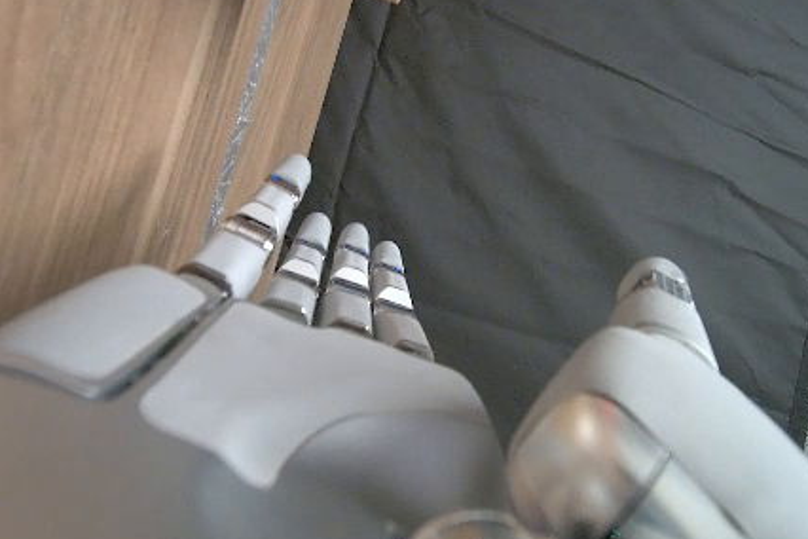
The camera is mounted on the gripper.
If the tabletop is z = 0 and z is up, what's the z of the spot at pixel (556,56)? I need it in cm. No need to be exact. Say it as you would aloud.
Twenty-nine centimetres.
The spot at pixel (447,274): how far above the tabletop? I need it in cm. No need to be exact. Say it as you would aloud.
Twenty-two centimetres.
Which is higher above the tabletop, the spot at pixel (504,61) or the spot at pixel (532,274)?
The spot at pixel (532,274).
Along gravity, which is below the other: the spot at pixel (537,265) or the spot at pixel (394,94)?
The spot at pixel (394,94).
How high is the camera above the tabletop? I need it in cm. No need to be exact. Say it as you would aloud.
Eleven centimetres.
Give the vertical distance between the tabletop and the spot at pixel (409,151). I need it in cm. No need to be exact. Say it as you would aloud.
Thirteen centimetres.
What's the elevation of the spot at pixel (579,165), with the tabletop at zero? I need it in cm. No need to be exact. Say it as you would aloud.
Thirty-seven centimetres.
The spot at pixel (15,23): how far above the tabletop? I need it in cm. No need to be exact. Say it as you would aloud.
Zero centimetres.
